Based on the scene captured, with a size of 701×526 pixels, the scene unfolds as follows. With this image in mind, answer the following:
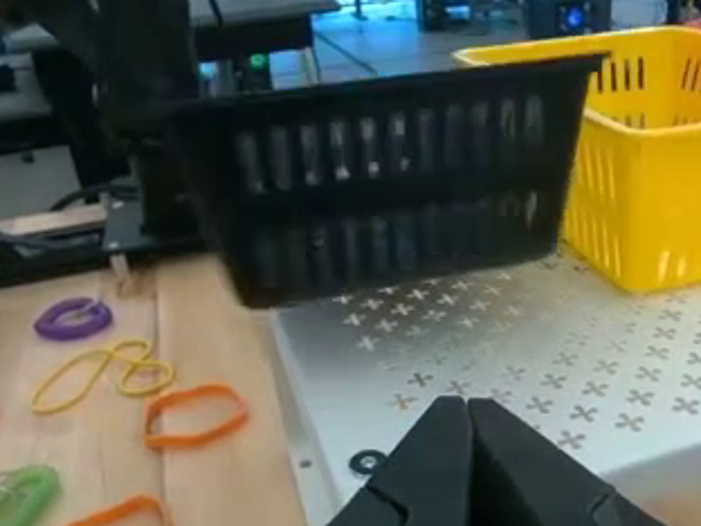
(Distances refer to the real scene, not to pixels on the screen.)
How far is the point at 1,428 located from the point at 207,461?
141mm

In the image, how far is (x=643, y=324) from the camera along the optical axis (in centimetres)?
20.8

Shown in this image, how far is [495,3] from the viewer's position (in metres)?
4.70

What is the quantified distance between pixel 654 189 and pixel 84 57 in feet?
0.58

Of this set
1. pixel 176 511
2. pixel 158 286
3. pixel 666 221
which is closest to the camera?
pixel 666 221

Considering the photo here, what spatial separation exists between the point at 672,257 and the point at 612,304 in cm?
2.3

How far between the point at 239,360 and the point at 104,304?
15.7 cm

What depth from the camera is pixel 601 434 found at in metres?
0.17

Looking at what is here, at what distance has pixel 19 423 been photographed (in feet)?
1.45

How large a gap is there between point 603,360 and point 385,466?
132 mm

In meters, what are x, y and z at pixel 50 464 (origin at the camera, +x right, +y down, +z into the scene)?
(-0.163, 0.110, 0.405)

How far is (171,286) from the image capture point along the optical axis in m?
0.59

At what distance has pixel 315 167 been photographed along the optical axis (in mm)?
181

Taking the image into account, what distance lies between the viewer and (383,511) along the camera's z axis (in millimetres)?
68

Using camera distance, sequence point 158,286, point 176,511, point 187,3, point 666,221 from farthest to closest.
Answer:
1. point 158,286
2. point 176,511
3. point 187,3
4. point 666,221

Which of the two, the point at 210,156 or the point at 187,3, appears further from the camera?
the point at 187,3

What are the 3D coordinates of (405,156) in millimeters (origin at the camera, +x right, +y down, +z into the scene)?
(14, -26, 181)

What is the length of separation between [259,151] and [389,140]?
32 mm

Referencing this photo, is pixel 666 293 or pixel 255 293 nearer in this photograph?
pixel 255 293

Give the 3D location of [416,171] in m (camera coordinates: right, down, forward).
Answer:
(0.017, -0.022, 0.182)

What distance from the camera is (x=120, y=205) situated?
719mm

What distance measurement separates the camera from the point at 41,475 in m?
0.39
